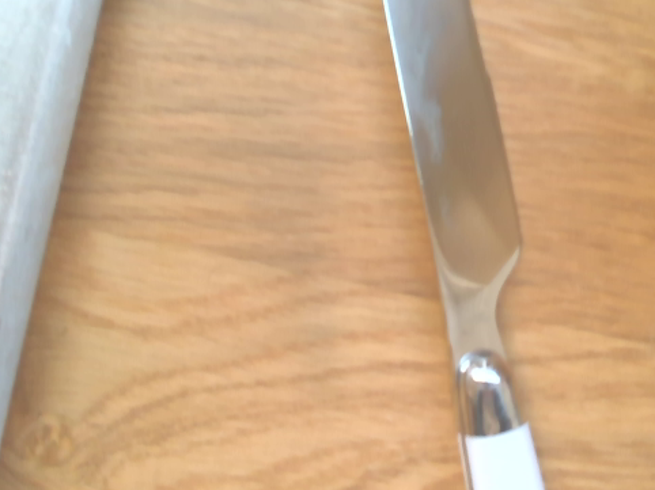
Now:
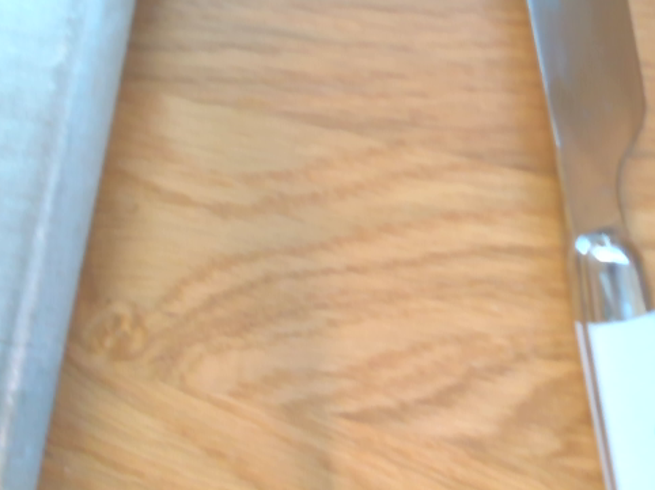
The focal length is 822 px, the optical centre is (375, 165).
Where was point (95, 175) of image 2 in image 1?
[28, 309]
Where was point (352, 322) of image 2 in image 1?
[261, 431]
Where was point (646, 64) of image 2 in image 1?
[521, 205]
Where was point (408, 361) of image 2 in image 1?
[311, 466]
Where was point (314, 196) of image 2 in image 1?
[228, 319]
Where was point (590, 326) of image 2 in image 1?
[467, 439]
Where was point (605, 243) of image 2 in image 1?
[482, 365]
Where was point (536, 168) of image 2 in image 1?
[425, 294]
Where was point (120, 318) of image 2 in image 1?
[49, 428]
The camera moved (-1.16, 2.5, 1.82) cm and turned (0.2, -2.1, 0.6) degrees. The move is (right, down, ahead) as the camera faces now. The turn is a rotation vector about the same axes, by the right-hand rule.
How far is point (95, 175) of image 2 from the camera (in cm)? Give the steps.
Same point in image 1: (28, 309)
Lens distortion: small
With the camera's turn undone = (28, 309) rotated by (-0.2, 2.1, -0.6) degrees = (64, 313)
Shift in y = 313 − 175 = 138 px
Pixels from centre = 313 − 165 = 148 px
Depth = (focal length × move down − pixels from centre × move ahead) ÷ shift = (822 × 2.5 − 148 × 1.82) ÷ 138 = (2055 − 269.36) ÷ 138 = 1785.64 ÷ 138 = 12.9 cm
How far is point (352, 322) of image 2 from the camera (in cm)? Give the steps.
Same point in image 1: (261, 431)
Lens distortion: small
With the camera's turn undone = (261, 431) rotated by (-0.2, 2.1, -0.6) degrees = (294, 434)
Shift in y = 434 − 322 = 112 px
Pixels from centre = 434 − 165 = 269 px
Depth = (focal length × move down − pixels from centre × move ahead) ÷ shift = (822 × 2.5 − 269 × 1.82) ÷ 112 = (2055 − 489.58) ÷ 112 = 1565.42 ÷ 112 = 14.0 cm
